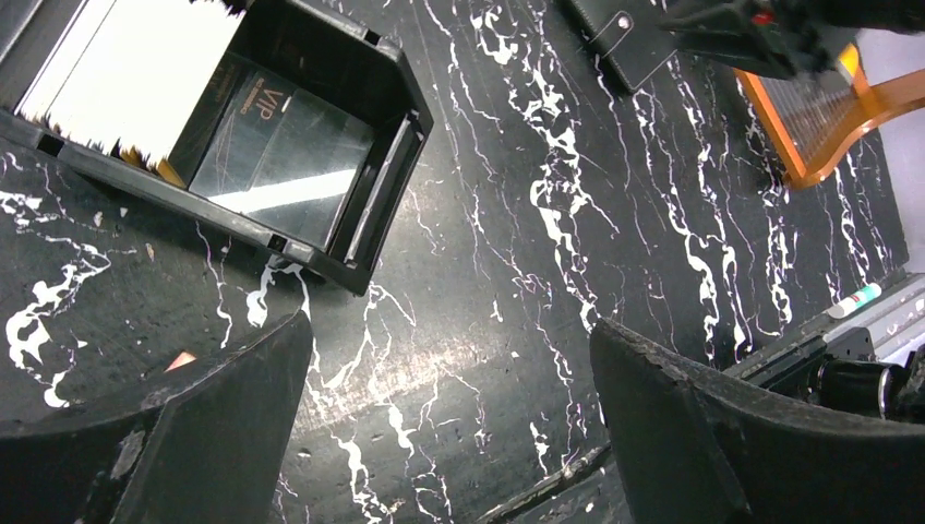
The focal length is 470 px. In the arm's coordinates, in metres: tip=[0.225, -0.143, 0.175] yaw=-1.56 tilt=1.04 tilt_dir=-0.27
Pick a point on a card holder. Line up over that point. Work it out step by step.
Card holder: at (634, 46)
Spot straight below the gripper: (338, 317)
Error right in the image: about 0.236 m
Error up in the image: about 0.226 m
Image right, in the arm's axes = (cos(yaw), sin(yaw)) = (cos(-1.56), sin(-1.56)) = (0.011, -1.000)
Image up, in the arm's axes = (-sin(yaw), cos(yaw)) = (1.000, 0.011)
Move = error right * image right + error up * image up = 0.236 * (0.011, -1.000) + 0.226 * (1.000, 0.011) = (0.229, -0.234) m
New position = tip + move = (0.225, -0.143) + (0.229, -0.234) = (0.454, -0.377) m
Length of the move = sqrt(0.229^2 + (-0.234)^2) = 0.327 m
Lined up already (within 0.02 m)? 0.327 >= 0.02, so no
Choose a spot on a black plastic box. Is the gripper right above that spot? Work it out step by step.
Black plastic box: at (297, 38)
Spot straight below the gripper: (338, 317)
Error right in the image: about -0.036 m
Error up in the image: about 0.146 m
Image right, in the arm's axes = (cos(yaw), sin(yaw)) = (cos(-1.56), sin(-1.56)) = (0.011, -1.000)
Image up, in the arm's axes = (-sin(yaw), cos(yaw)) = (1.000, 0.011)
Move = error right * image right + error up * image up = -0.036 * (0.011, -1.000) + 0.146 * (1.000, 0.011) = (0.146, 0.038) m
New position = tip + move = (0.225, -0.143) + (0.146, 0.038) = (0.371, -0.105) m
Length of the move = sqrt(0.146^2 + 0.038^2) = 0.151 m
Lined up (within 0.02 m)? 0.151 >= 0.02, so no
